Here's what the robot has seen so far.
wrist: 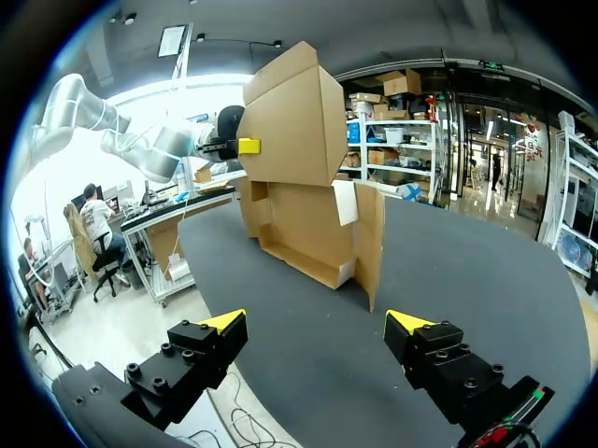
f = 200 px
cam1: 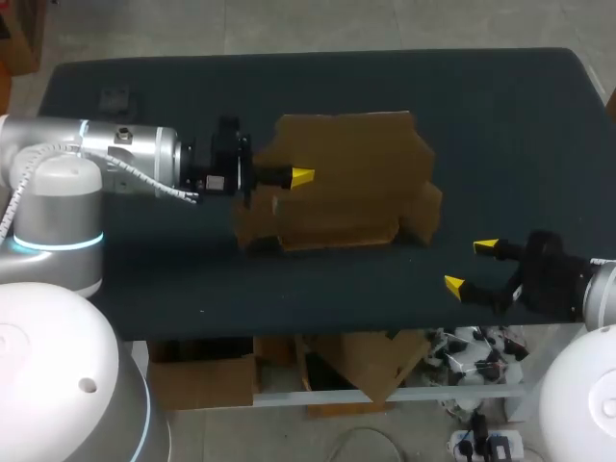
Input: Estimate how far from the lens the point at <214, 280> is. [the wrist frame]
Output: 11.5 in
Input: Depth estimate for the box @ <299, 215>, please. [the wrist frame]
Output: 13.0 in
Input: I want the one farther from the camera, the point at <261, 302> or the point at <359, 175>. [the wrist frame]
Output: the point at <359, 175>
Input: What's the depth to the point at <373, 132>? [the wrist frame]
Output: 107.6 in
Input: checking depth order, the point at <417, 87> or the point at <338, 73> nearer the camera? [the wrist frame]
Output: the point at <417, 87>
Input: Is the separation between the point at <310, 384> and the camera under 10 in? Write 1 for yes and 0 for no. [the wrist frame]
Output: 1
